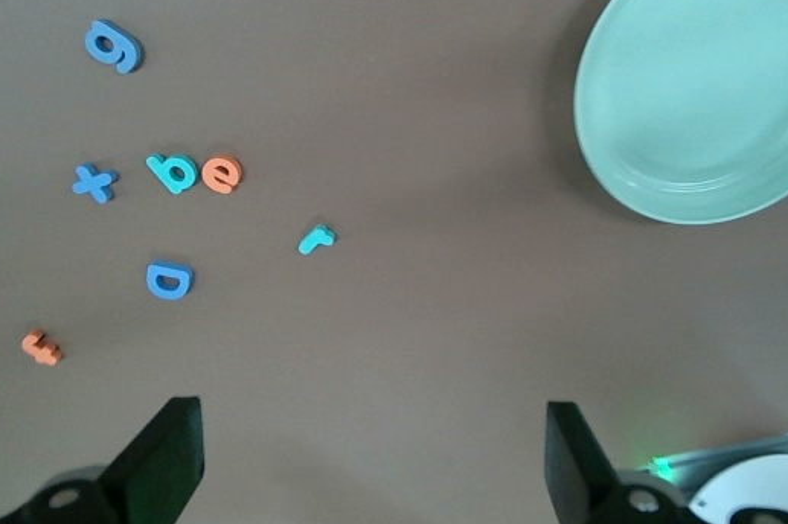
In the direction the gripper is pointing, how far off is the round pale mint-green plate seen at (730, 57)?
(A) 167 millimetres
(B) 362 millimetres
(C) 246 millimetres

C

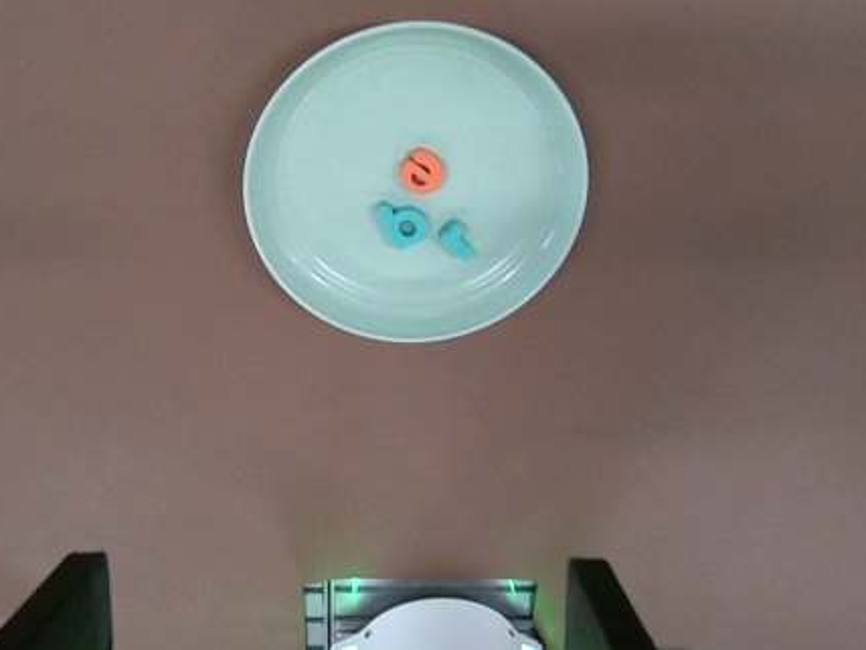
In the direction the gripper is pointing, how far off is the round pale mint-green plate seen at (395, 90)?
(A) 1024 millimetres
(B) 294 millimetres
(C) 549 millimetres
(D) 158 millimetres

B

